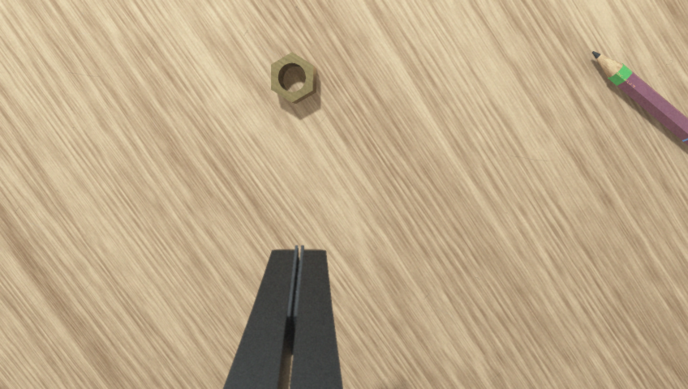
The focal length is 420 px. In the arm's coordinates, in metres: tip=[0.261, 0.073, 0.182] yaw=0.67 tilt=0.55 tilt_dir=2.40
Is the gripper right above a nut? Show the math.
Nut: pixel (282, 69)
Where the gripper would land: (340, 201)
Offset right in the image ≈ -0.026 m
Offset up in the image ≈ 0.062 m
Image right, in the arm's axes = (cos(yaw), sin(yaw)) = (cos(0.67), sin(0.67)) = (0.784, 0.621)
Image up, in the arm's axes = (-sin(yaw), cos(yaw)) = (-0.621, 0.784)
Move = offset right × image right + offset up × image up = -0.026 × (0.784, 0.621) + 0.062 × (-0.621, 0.784) = (-0.059, 0.032) m
New position = tip + move = (0.261, 0.073) + (-0.059, 0.032) = (0.202, 0.105) m
Length of the move = √((-0.059)² + 0.032²) = 0.067 m
Lined up (within 0.02 m)? 0.067 ≥ 0.02, so no
